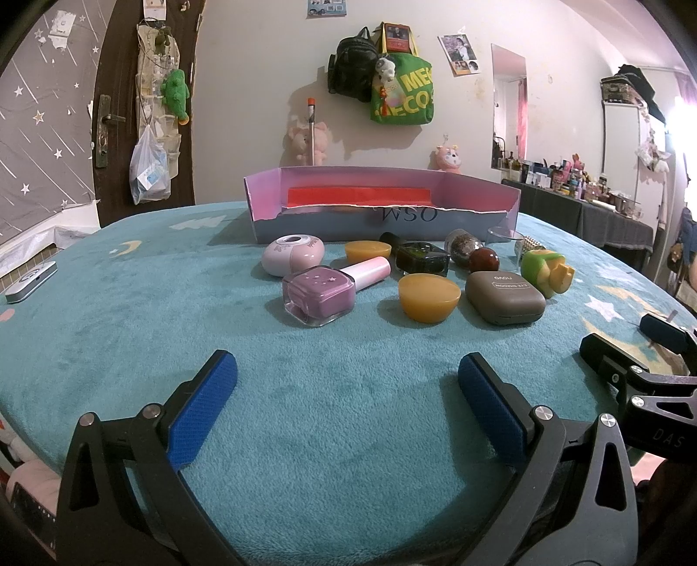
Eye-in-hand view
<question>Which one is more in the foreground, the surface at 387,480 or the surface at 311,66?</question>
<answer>the surface at 387,480</answer>
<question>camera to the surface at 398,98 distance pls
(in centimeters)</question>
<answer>104.0 cm</answer>
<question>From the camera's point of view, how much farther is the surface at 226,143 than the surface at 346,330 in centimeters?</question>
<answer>107.1 cm</answer>
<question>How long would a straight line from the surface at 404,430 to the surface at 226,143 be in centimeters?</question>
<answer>152.1 cm</answer>
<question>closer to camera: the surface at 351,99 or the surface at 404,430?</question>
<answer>the surface at 404,430</answer>
